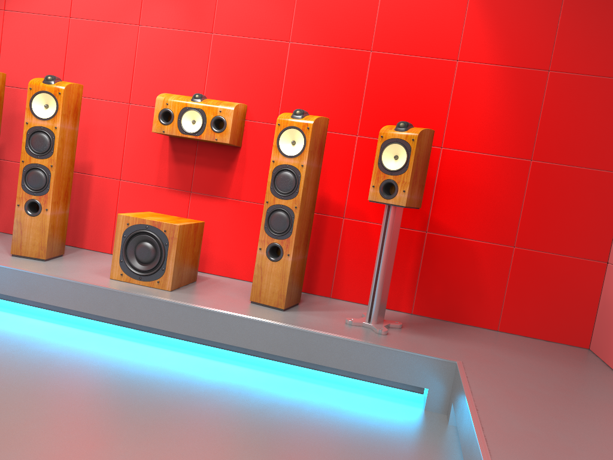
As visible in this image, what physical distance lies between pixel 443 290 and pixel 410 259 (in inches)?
10.4

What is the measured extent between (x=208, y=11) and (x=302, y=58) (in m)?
0.68

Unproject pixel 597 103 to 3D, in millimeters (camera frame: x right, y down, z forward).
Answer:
(1599, -692, 2914)

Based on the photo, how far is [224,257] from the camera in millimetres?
3393

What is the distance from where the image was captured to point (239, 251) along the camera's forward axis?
3369mm

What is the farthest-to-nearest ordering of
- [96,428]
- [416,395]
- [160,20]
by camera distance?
[160,20]
[416,395]
[96,428]

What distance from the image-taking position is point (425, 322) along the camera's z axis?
303 cm

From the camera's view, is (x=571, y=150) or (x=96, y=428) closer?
(x=96, y=428)

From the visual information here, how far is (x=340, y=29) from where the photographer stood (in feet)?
10.4

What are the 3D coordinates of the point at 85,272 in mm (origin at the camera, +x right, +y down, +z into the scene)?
(-1220, 237, 2936)

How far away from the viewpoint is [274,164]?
2.76 m

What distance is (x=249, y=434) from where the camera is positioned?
1943 millimetres

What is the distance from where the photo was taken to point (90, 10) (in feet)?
11.4

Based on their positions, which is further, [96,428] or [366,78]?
[366,78]

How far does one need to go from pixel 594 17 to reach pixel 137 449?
3.05 metres

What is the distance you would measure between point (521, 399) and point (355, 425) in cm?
65

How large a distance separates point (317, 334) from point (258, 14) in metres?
1.99

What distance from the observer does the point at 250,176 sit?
332cm

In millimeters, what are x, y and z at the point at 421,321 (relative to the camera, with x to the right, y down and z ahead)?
(654, 524, 3029)

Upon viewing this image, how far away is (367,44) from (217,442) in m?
2.34

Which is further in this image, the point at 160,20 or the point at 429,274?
the point at 160,20

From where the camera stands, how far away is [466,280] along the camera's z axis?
3111mm

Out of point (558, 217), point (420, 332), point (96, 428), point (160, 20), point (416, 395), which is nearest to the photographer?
point (96, 428)
